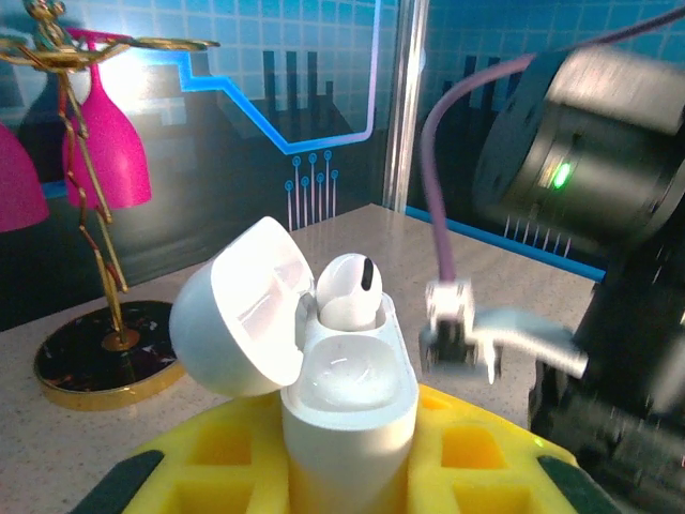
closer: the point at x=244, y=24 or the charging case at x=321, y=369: the charging case at x=321, y=369
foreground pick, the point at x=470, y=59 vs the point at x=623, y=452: the point at x=623, y=452
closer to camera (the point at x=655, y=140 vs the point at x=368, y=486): the point at x=368, y=486
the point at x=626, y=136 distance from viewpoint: 14 cm
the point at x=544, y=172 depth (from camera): 15 cm
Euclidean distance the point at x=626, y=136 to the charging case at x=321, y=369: 14 cm
